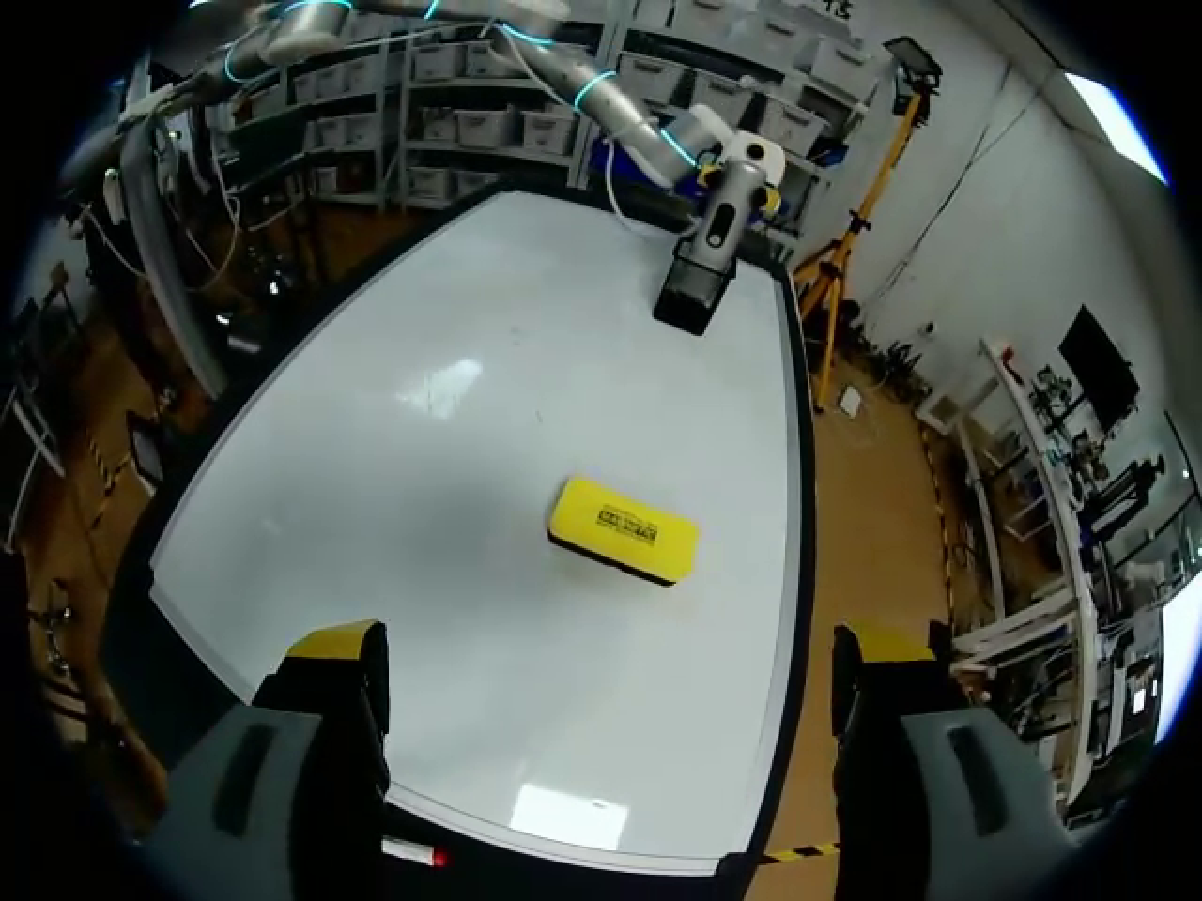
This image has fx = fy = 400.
Estimate the actual length of the yellow eraser seen at [598, 524].
Roughly 10.9 cm
How much distance separates the camera from the yellow eraser seen at [598, 524]?
Roughly 29.2 cm
How broad is the yellow eraser seen at [598, 524]?
Roughly 5.3 cm
